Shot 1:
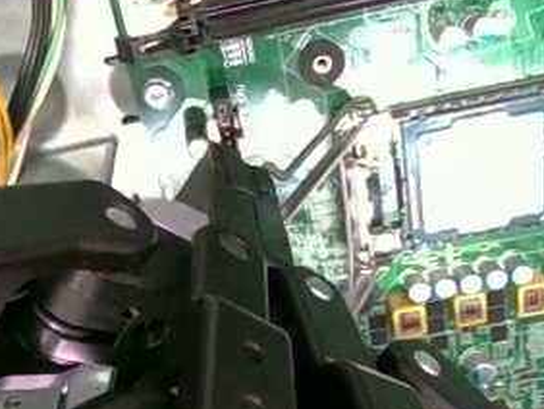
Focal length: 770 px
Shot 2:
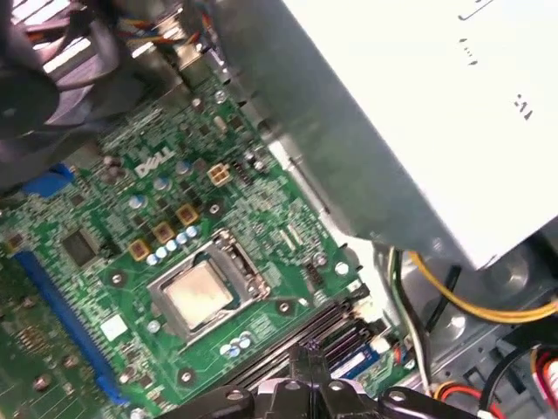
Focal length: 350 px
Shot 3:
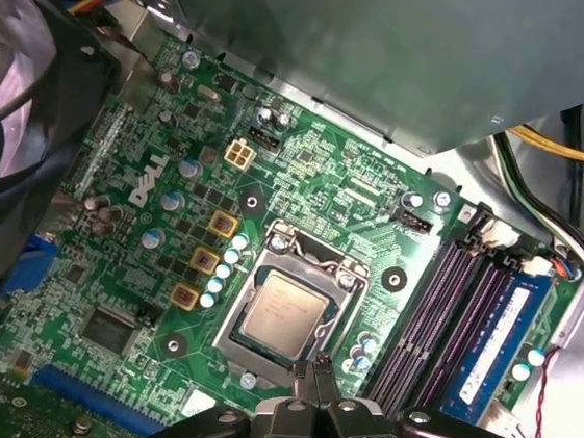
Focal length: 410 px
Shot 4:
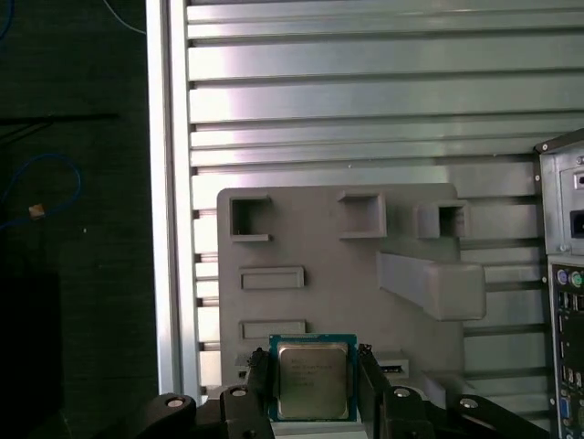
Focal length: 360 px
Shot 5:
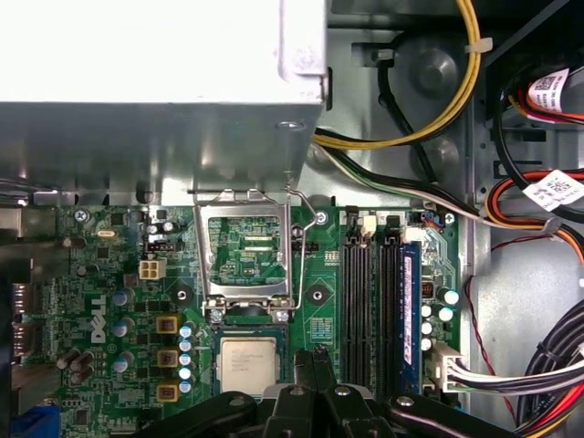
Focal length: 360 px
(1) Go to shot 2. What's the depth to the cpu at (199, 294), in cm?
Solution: About 21.1 cm.
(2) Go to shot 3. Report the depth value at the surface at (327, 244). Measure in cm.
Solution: About 19.0 cm.
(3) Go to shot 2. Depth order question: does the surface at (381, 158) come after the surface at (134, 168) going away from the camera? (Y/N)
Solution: N.
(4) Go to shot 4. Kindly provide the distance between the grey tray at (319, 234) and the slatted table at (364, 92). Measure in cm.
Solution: About 13.9 cm.
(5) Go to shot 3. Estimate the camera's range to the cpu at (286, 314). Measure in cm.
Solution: About 18.6 cm.
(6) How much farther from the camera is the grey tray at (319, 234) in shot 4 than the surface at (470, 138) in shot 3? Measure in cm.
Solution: 17.4 cm.
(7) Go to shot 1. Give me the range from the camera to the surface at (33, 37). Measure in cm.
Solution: About 18.5 cm.
